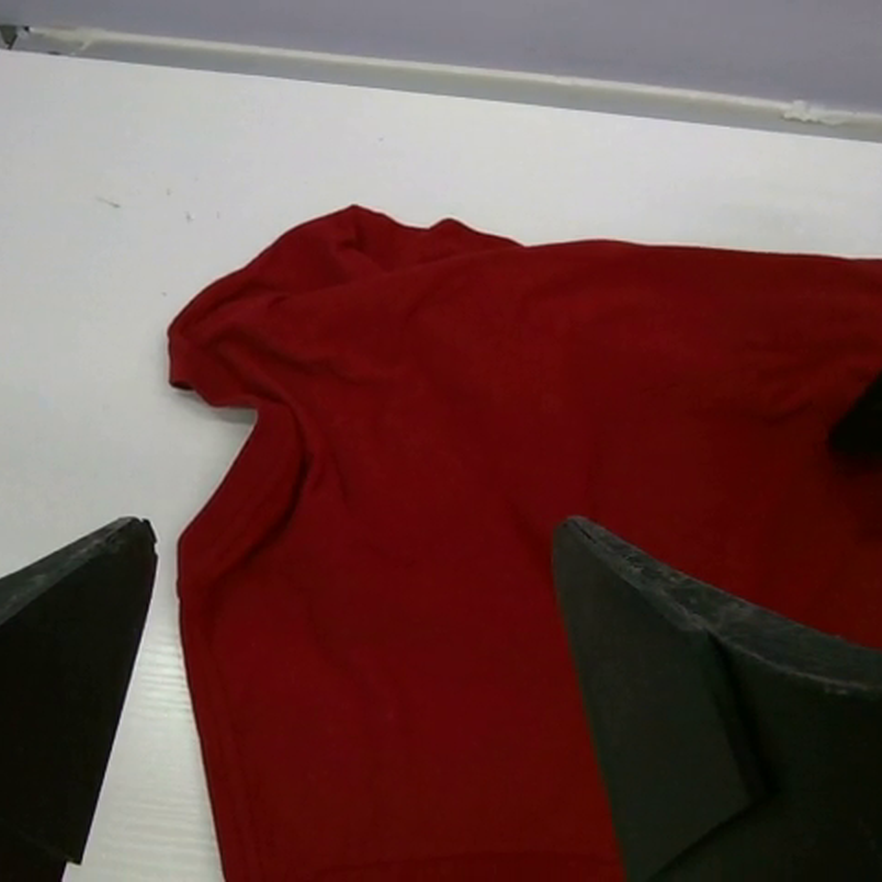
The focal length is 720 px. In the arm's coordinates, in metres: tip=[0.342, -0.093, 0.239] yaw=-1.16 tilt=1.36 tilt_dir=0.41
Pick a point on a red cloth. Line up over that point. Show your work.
Red cloth: pixel (460, 390)
Going straight down, the gripper lands at: (362, 693)
Error right in the image ~ 0.053 m
Error up in the image ~ 0.158 m
Image right, in the arm's axes = (cos(yaw), sin(yaw)) = (cos(-1.16), sin(-1.16)) = (0.399, -0.917)
Image up, in the arm's axes = (-sin(yaw), cos(yaw)) = (0.917, 0.399)
Move = error right * image right + error up * image up = 0.053 * (0.399, -0.917) + 0.158 * (0.917, 0.399) = (0.166, 0.014) m
Target = tip + move = (0.342, -0.093) + (0.166, 0.014) = (0.508, -0.079) m
Distance to move = sqrt(0.166**2 + 0.014**2) = 0.167 m
Lined up before moving (within 0.02 m)? 0.167 >= 0.02, so no
